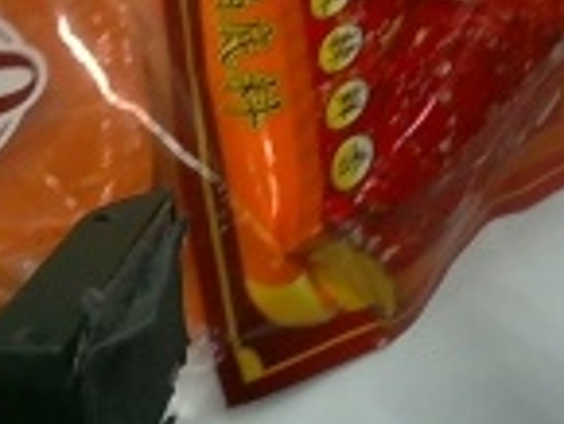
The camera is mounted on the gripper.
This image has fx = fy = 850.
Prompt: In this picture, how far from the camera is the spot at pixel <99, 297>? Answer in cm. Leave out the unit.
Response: 7.7

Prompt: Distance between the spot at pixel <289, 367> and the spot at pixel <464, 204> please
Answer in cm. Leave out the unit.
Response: 3.8

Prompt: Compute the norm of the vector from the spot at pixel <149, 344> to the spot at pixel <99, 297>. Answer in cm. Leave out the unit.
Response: 1.1

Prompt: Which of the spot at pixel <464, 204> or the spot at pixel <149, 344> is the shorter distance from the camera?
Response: spot at pixel <149, 344>

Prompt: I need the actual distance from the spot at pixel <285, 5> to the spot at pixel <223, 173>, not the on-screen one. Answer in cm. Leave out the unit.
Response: 3.5

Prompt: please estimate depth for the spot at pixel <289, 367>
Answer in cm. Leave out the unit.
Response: 13.7

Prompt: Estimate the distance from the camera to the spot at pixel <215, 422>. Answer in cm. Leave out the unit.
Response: 14.1

